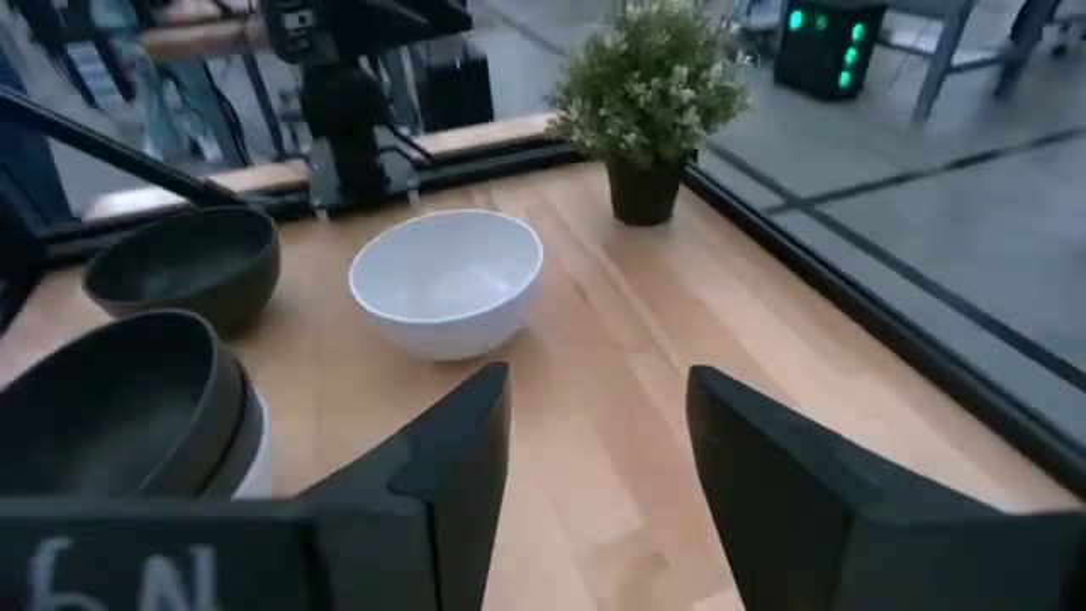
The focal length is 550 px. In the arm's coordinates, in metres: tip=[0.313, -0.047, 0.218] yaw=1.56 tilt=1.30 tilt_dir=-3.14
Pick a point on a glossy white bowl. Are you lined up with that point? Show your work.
Glossy white bowl: at (445, 279)
Going straight down, the gripper lands: below the image
Error right in the image ~ -0.112 m
Error up in the image ~ 0.347 m
Image right, in the arm's axes = (cos(yaw), sin(yaw)) = (cos(1.56), sin(1.56)) = (0.011, 1.000)
Image up, in the arm's axes = (-sin(yaw), cos(yaw)) = (-1.000, 0.011)
Move = error right * image right + error up * image up = -0.112 * (0.011, 1.000) + 0.347 * (-1.000, 0.011) = (-0.348, -0.108) m
Target = tip + move = (0.313, -0.047) + (-0.348, -0.108) = (-0.035, -0.155) m
Distance to move = sqrt((-0.348)**2 + (-0.108)**2) = 0.364 m
Lined up (within 0.02 m)? 0.364 >= 0.02, so no
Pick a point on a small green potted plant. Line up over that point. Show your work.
Small green potted plant: at (654, 102)
Going straight down, the gripper lands: below the image
Error right in the image ~ 0.084 m
Error up in the image ~ 0.410 m
Image right, in the arm's axes = (cos(yaw), sin(yaw)) = (cos(1.56), sin(1.56)) = (0.011, 1.000)
Image up, in the arm's axes = (-sin(yaw), cos(yaw)) = (-1.000, 0.011)
Move = error right * image right + error up * image up = 0.084 * (0.011, 1.000) + 0.410 * (-1.000, 0.011) = (-0.409, 0.089) m
Target = tip + move = (0.313, -0.047) + (-0.409, 0.089) = (-0.096, 0.042) m
Distance to move = sqrt((-0.409)**2 + 0.089**2) = 0.419 m
Lined up already (within 0.02 m)? 0.419 >= 0.02, so no
